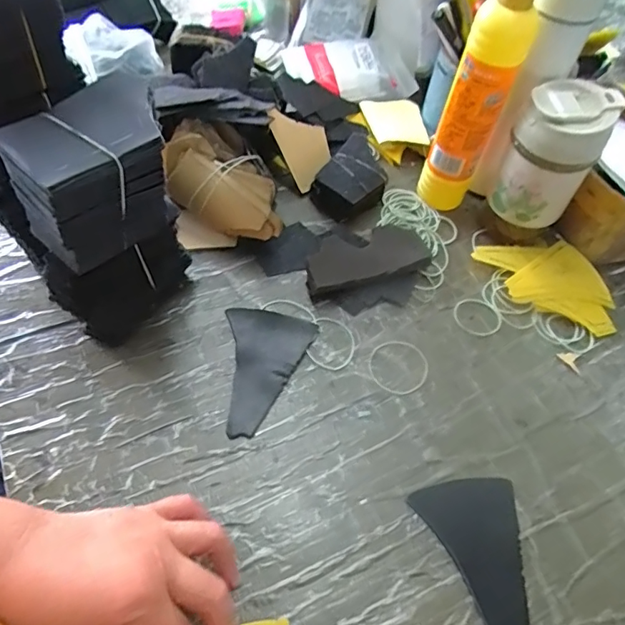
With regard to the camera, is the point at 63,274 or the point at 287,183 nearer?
the point at 63,274

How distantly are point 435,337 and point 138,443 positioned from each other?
0.28 meters

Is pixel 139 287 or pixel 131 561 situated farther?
pixel 139 287

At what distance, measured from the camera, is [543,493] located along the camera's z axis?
40.3 cm

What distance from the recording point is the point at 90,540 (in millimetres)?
299

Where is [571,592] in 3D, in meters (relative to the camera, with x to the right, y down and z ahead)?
(0.186, 0.201, 0.363)

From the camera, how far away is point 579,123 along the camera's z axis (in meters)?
0.43

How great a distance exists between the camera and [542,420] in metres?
0.44

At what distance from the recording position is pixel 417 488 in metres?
0.40

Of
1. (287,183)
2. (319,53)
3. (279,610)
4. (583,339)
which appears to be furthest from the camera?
(319,53)

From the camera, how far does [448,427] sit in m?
0.43

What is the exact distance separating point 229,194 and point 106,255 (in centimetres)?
13.8

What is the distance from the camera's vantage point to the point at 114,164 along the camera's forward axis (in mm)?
304

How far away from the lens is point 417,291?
507 mm

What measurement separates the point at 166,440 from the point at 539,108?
419 mm

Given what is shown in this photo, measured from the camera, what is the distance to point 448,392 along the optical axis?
1.471 ft

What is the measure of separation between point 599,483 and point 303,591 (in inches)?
9.96

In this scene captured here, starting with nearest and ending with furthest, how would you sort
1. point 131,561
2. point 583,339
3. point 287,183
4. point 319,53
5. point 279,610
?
point 131,561
point 279,610
point 583,339
point 287,183
point 319,53

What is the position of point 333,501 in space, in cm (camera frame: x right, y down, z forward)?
(1.6, 14.5, 38.6)

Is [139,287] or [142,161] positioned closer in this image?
[142,161]

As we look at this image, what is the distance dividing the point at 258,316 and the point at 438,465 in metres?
0.21

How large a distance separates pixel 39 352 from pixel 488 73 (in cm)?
45.7

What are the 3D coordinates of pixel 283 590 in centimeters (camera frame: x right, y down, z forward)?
(-2.0, 19.2, 34.9)
